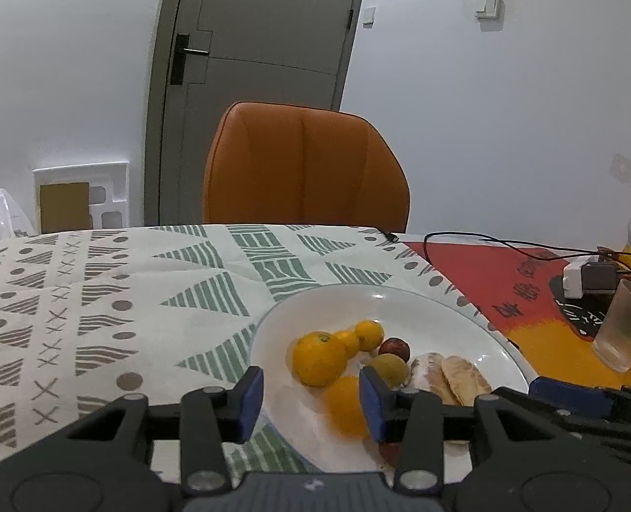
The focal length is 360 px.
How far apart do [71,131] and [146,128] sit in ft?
1.141

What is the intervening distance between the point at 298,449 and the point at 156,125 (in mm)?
1551

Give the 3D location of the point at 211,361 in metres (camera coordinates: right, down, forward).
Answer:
(-0.075, 0.075, 0.246)

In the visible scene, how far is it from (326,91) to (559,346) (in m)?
1.561

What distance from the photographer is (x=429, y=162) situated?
1165mm

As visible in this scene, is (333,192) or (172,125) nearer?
(333,192)

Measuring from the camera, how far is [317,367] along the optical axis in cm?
23.1

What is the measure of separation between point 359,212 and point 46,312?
2.224ft

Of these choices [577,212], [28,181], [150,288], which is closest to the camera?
[150,288]

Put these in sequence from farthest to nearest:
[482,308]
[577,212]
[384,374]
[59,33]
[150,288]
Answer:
[59,33] > [577,212] > [482,308] > [150,288] > [384,374]

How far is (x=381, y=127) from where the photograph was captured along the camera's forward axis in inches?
54.80

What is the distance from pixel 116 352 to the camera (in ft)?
0.745

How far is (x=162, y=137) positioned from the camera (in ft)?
4.665

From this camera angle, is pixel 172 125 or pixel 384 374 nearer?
pixel 384 374

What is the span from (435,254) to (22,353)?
1.747 ft

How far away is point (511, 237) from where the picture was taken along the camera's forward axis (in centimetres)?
88.1

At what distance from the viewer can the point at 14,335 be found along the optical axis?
0.216 meters

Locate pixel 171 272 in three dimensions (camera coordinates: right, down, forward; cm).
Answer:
(-14.3, 1.5, 34.1)

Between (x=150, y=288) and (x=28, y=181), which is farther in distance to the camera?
(x=28, y=181)

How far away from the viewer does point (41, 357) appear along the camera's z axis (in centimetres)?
20.1

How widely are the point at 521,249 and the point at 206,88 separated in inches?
53.51

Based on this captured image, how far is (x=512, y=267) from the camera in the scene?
21.90 inches

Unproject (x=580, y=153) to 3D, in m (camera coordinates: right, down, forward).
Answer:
(0.619, -0.259, 0.662)
